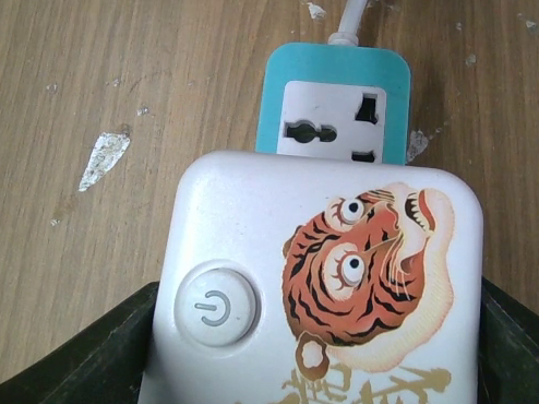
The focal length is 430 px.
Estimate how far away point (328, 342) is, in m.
0.070
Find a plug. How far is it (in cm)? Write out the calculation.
Pixel: (336, 101)
Edge pixels: (263, 95), (408, 109)
Apparent size = √((408 − 263)² + (109 − 95)²) = 146 px
Real size ≈ 4.8 cm
Depth = focal length × real size ÷ apparent size = 430 × 4.8 ÷ 146 = 14.1 cm
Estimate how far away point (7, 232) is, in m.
0.170
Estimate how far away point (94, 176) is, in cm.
17.2
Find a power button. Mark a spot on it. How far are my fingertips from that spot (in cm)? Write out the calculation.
Where the fingertips would meet: at (312, 303), depth ≈ 9.6 cm
Power button: at (215, 301), depth ≈ 7.2 cm
Ahead = object depth − fingertip depth = 7.2 − 9.6 = -2.4 cm
Right of the fingertips ≈ -1.7 cm
Down from the fingertips ≈ -0.8 cm
Total distance = √(ahead² + right² + down²) = √((-2.4)² + (-1.7)² + (-0.8)²) = 3.0 cm
